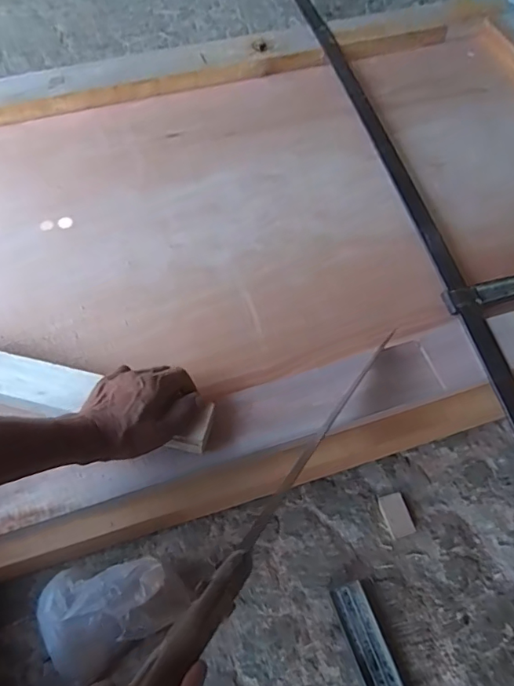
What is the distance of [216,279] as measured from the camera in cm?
70.2

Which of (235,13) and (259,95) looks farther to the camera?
(235,13)

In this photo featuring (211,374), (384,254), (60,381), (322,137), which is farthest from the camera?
(322,137)

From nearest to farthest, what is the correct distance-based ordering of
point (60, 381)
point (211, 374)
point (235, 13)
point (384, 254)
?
point (60, 381), point (211, 374), point (384, 254), point (235, 13)

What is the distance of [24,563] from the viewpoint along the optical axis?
51.0 cm

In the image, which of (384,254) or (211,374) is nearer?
(211,374)

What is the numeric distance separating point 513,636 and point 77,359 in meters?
0.607

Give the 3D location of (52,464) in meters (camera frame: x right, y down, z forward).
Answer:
(-0.184, 0.110, 0.435)

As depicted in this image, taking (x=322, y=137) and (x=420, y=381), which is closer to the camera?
(x=420, y=381)

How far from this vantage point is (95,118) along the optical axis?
853 millimetres

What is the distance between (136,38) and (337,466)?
990 millimetres

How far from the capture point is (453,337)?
2.096ft

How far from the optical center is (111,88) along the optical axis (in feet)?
2.821

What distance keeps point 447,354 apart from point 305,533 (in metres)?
0.279

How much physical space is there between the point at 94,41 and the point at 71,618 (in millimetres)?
1084

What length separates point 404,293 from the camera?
70.2 centimetres

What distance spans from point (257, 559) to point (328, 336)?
292mm

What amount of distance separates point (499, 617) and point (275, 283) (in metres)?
0.492

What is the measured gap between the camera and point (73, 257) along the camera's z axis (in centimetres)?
70.7

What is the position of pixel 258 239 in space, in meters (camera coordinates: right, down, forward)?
(0.001, -0.144, 0.746)

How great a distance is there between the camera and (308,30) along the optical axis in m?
0.965

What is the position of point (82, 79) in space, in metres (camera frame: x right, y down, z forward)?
(-0.288, -0.424, 0.863)

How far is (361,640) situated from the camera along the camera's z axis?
0.528 meters
